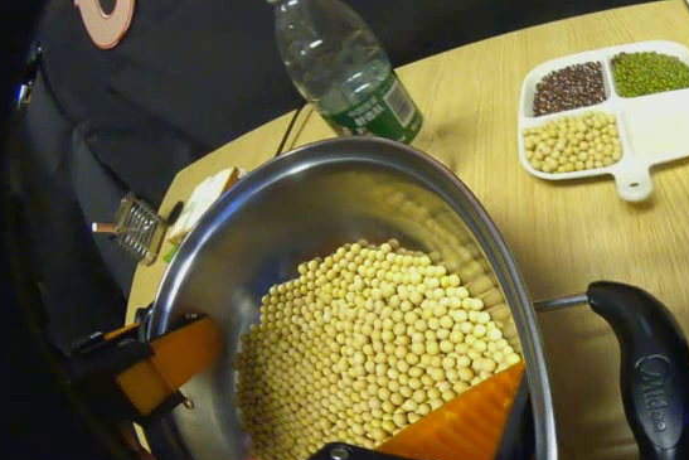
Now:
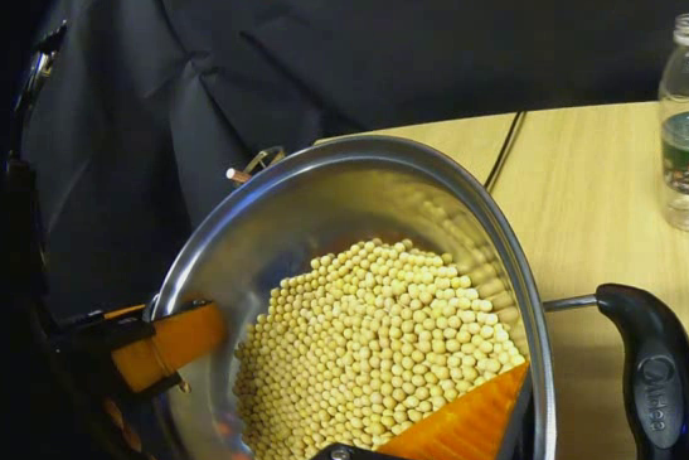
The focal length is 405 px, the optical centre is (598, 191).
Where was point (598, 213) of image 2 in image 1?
hidden
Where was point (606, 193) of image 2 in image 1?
hidden
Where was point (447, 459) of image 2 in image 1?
on the gripper
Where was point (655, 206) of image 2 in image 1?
hidden
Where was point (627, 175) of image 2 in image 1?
hidden
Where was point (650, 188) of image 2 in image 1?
hidden
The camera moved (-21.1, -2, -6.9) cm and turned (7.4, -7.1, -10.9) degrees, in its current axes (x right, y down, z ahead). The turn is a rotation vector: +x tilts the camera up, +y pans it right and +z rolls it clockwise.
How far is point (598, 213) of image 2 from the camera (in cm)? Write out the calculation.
In image 1: hidden, so can't triangulate
Estimated depth ≈ 45.2 cm
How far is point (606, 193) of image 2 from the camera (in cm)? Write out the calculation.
In image 1: hidden, so can't triangulate
Estimated depth ≈ 47.4 cm
